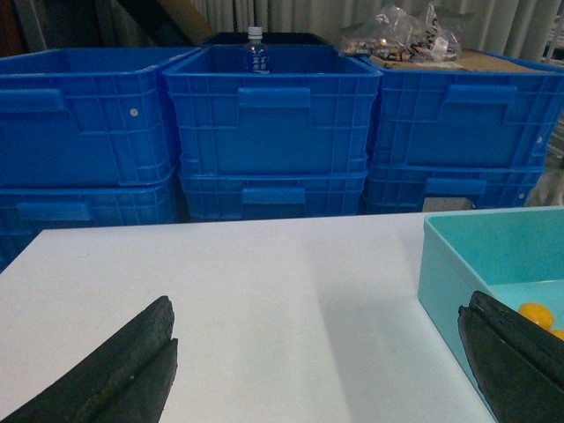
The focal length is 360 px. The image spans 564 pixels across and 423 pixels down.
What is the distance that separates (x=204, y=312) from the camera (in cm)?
39.0

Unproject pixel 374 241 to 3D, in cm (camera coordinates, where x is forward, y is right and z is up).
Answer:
(50.6, 12.1, -2.9)

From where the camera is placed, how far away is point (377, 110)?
1.921 feet

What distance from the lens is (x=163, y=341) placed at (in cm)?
9.3

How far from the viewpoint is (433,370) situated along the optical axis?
32.4cm

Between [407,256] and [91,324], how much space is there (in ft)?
1.264

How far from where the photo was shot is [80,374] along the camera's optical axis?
0.228 ft

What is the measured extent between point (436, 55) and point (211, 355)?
71.9cm

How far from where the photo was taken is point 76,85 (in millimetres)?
450

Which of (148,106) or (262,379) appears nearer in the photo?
(262,379)

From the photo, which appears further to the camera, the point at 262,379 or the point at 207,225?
the point at 207,225

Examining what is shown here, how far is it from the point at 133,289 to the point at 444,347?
0.349 m

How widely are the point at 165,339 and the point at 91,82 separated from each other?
1.530 ft

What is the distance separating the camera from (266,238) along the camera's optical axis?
20.20 inches

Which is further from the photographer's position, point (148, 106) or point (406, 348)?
point (148, 106)

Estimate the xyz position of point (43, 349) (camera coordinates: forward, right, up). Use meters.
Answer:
(0.348, -0.242, -0.126)

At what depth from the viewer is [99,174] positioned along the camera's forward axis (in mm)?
519

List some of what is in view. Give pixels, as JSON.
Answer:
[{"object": "clear bottle", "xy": [256, 48]}]
